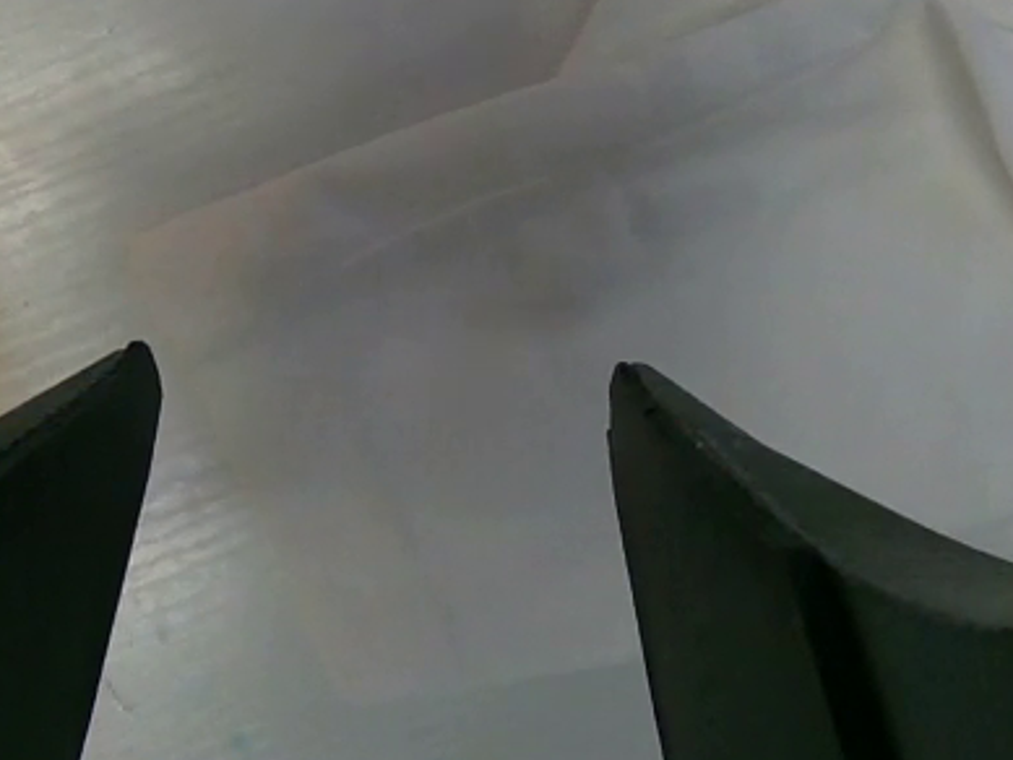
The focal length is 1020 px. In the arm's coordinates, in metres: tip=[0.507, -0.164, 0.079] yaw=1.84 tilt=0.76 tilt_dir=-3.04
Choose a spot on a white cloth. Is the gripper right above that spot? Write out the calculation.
White cloth: at (884, 160)
Spot straight below the gripper: (348, 311)
Gap right in the picture: about 0.110 m
Gap up in the picture: about 0.032 m
Picture right, in the arm's axes = (cos(yaw), sin(yaw)) = (cos(1.84), sin(1.84)) = (-0.266, 0.964)
Picture up, in the arm's axes = (-sin(yaw), cos(yaw)) = (-0.964, -0.266)
Move = gap right * picture right + gap up * picture up = 0.110 * (-0.266, 0.964) + 0.032 * (-0.964, -0.266) = (-0.060, 0.098) m
New position = tip + move = (0.507, -0.164) + (-0.060, 0.098) = (0.447, -0.066) m
Length of the move = sqrt((-0.060)^2 + 0.098^2) = 0.115 m
Lined up (within 0.02 m)? 0.115 >= 0.02, so no
